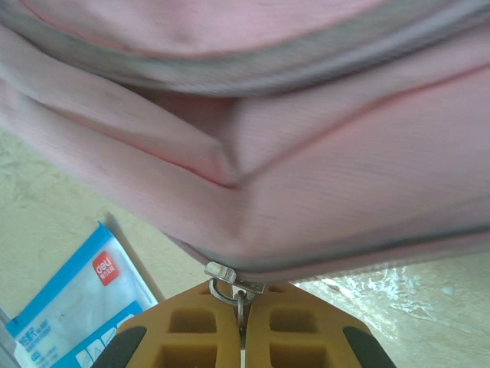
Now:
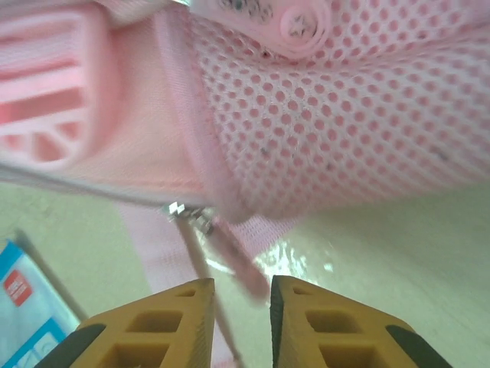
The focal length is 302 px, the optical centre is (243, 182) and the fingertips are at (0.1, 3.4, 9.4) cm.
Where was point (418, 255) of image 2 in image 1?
out of view
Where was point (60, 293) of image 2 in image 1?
[143, 278]
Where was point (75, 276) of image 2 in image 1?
[159, 264]
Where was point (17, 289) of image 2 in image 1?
[106, 269]
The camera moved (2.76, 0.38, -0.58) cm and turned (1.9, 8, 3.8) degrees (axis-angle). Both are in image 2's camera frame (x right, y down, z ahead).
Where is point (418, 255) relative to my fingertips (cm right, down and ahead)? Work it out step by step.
In image 1: out of view, so can't triangulate
Depth by eye ≈ 11.6 cm
Right of the camera = (x - centre x) · depth / focal length = (418 - 243) · 11.6 / 302 = 6.7 cm
Down from the camera = (y - centre y) · depth / focal length = (255 - 182) · 11.6 / 302 = 2.8 cm
From the fingertips = (right, down, depth) - fingertips = (6.7, 2.8, 11.6) - (0.1, 3.4, 9.4) = (6.6, -0.6, 2.2) cm
Between the fingers? no
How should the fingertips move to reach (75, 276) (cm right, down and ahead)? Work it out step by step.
In image 1: (159, 264)
Lens distortion: small
With the camera's turn undone = (159, 264) rotated by (-1.9, -8, -3.8) degrees = (117, 286)
Disparity in x = 117 - 75 = 42 px
Pixels from centre = 117 - 243 = -126 px
Depth = (focal length · move right - pixels from centre · move ahead) / disparity = (302 · 2.76 - (-126) · (-0.58)) / 42 = (833.52 - 73.08) / 42 = 760.44 / 42 = 18.1 cm
Right of the camera = (x - centre x) · depth / focal length = (75 - 243) · 18.1 / 302 = -10.1 cm
Down from the camera = (y - centre y) · depth / focal length = (276 - 182) · 18.1 / 302 = 5.6 cm
From the fingertips = (right, down, depth) - fingertips = (-10.1, 5.6, 18.1) - (0.1, 3.4, 9.4) = (-10.2, 2.2, 8.7) cm
Between the fingers? no
